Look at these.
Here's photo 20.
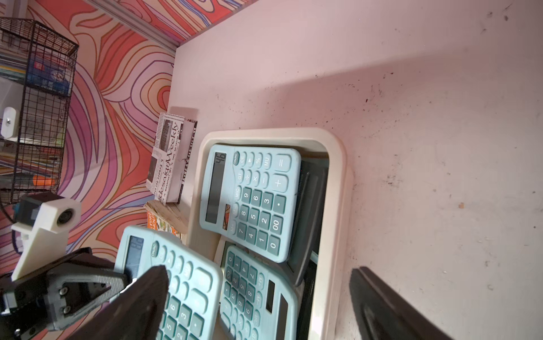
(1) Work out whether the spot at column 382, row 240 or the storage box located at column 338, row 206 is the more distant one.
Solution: spot at column 382, row 240
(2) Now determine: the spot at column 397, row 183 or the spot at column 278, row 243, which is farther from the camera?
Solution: spot at column 397, row 183
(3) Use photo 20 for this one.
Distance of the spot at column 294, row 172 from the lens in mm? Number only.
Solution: 213
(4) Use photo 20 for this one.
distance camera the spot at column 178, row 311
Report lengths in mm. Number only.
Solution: 216
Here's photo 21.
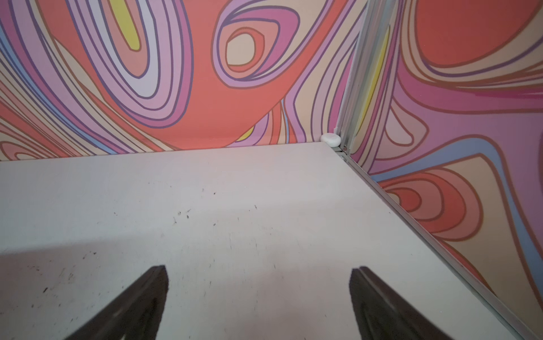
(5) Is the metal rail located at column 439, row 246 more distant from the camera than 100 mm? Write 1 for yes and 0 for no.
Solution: 1
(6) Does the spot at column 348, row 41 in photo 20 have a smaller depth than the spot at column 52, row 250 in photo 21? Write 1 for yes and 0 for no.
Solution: 0
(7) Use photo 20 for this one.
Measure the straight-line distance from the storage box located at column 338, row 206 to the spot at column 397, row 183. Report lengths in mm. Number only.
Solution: 144
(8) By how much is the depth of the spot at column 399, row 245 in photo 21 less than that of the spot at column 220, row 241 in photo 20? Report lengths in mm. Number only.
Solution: 74
